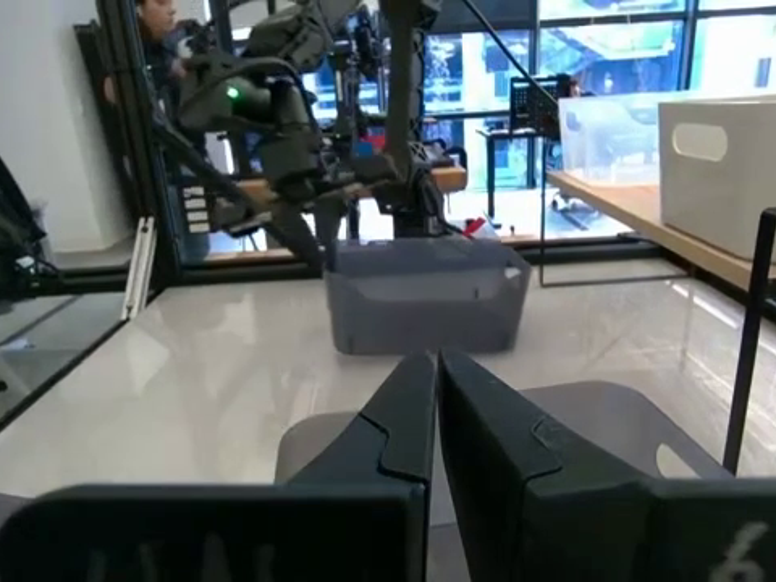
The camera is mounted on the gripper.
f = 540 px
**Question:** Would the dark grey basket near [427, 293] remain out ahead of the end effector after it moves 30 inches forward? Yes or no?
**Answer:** no

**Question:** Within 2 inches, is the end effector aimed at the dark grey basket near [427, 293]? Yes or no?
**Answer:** no

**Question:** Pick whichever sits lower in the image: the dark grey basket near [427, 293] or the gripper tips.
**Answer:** the gripper tips

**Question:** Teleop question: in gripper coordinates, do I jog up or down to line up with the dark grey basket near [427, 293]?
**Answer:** down

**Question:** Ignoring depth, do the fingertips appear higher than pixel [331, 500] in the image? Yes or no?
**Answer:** yes

